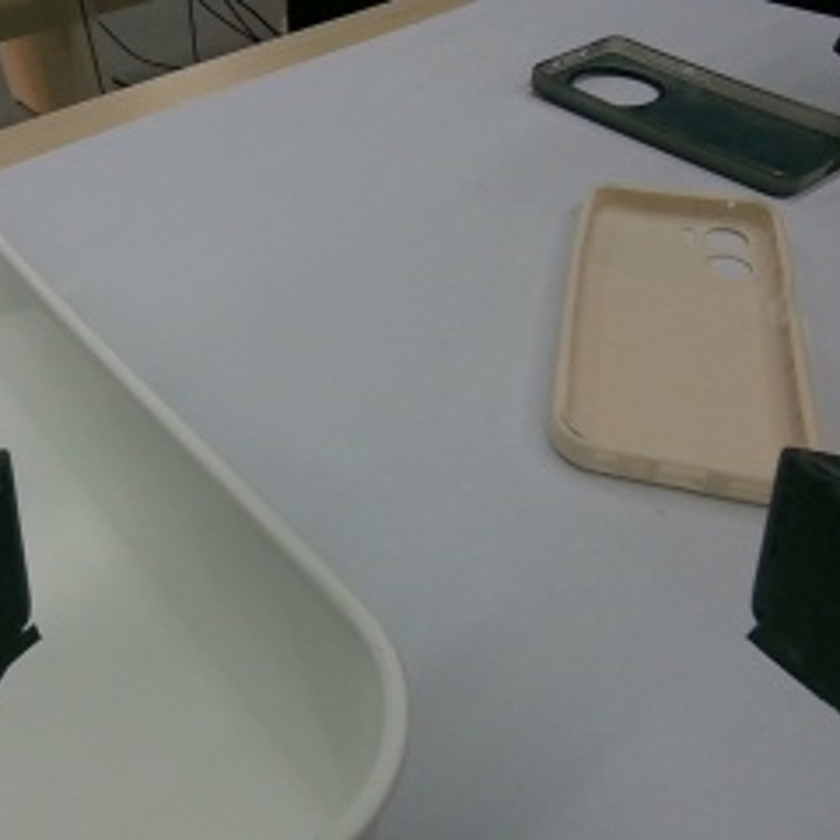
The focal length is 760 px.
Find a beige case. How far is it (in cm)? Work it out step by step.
Position in the image: (680, 407)
Endpoints: (566, 327), (802, 358)
Size in the image = sqrt((802 - 566)^2 + (358 - 327)^2) = 238 px
Real size: about 8.3 cm
Depth = focal length * real size / size in the image = 760 * 8.3 / 238 = 26.5 cm
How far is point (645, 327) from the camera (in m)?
0.289
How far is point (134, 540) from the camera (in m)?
0.209
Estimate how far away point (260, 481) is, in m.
0.243
